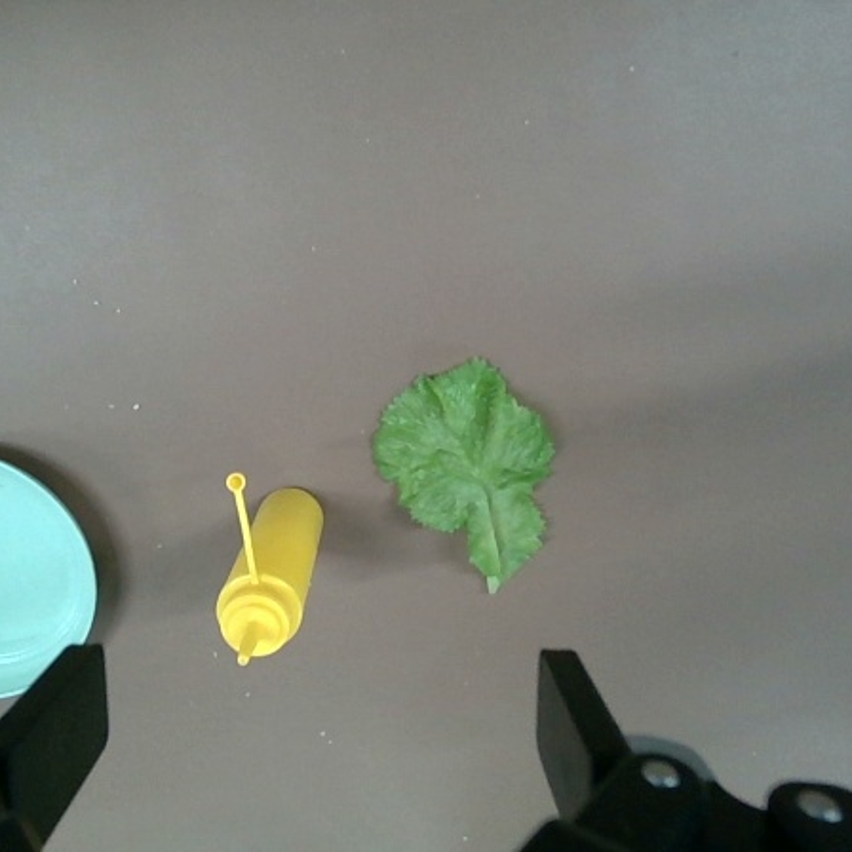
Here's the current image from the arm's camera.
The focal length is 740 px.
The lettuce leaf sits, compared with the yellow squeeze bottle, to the right in the photo.
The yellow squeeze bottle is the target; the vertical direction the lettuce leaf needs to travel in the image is down.
